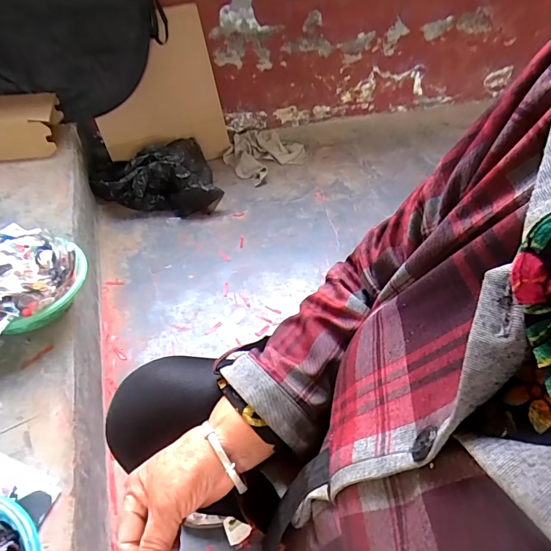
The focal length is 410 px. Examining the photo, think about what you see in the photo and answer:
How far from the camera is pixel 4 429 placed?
0.62 m

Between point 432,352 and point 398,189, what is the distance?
1338 millimetres

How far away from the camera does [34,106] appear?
1259mm

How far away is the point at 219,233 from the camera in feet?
4.11

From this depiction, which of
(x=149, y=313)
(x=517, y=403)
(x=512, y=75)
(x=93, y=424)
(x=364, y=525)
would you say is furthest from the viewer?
(x=512, y=75)

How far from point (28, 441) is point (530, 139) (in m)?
0.72

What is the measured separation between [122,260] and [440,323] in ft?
3.63

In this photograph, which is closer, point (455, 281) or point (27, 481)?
point (455, 281)

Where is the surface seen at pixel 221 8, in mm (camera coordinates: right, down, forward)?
(-171, -851, 1291)

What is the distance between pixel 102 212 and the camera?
4.450ft

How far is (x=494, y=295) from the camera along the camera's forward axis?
0.16 meters

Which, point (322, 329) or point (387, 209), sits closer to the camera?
point (322, 329)

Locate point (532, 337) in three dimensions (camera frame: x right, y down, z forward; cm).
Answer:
(9.6, 2.3, 15.1)

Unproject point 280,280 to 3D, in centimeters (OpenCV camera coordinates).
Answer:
(1.4, 1.4, 112.8)

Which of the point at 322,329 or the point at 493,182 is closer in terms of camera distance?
the point at 493,182

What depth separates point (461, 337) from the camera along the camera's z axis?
0.20 meters

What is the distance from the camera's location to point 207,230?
4.147 feet

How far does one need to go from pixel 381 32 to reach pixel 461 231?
5.407 ft

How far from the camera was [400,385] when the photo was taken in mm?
223

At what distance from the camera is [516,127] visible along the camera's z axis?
0.21 m

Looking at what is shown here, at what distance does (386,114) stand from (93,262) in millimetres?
1414

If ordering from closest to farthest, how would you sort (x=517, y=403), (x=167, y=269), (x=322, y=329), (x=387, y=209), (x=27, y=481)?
1. (x=517, y=403)
2. (x=322, y=329)
3. (x=27, y=481)
4. (x=167, y=269)
5. (x=387, y=209)

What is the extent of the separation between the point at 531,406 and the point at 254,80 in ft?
5.24
